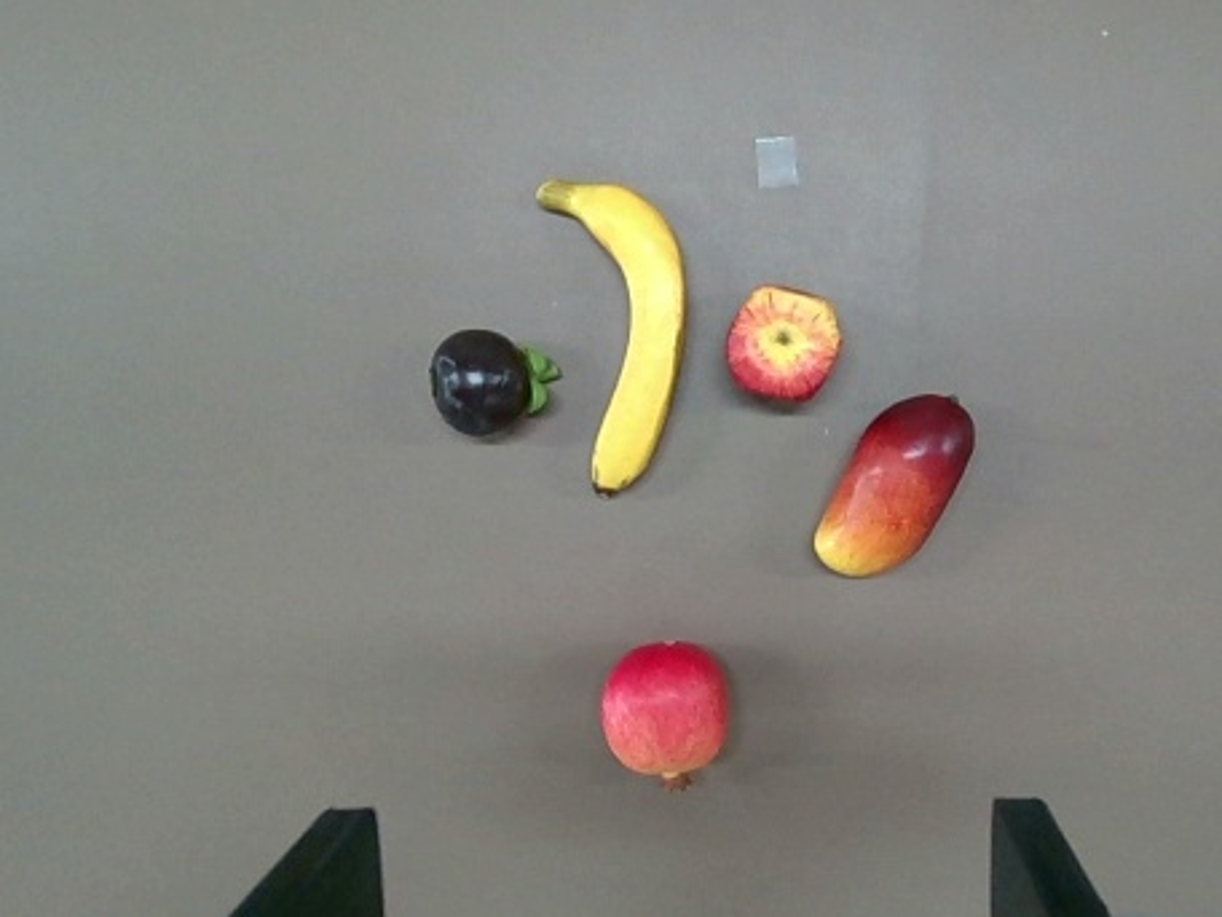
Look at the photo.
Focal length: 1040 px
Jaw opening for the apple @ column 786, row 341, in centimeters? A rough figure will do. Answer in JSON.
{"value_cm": 6}
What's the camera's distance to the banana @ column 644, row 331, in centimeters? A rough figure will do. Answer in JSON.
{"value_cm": 61}
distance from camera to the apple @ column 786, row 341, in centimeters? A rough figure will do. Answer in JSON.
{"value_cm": 58}
